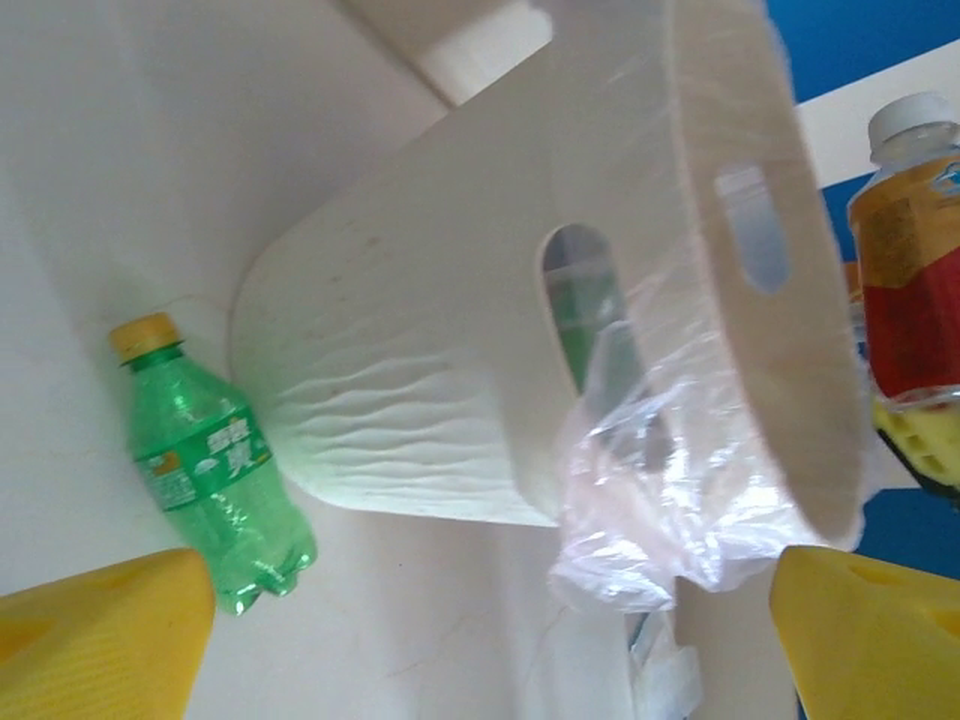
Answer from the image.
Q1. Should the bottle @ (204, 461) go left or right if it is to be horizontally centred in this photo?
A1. Right.

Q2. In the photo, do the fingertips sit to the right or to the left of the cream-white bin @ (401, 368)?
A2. Right.

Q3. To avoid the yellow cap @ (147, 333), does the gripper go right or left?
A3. Right.

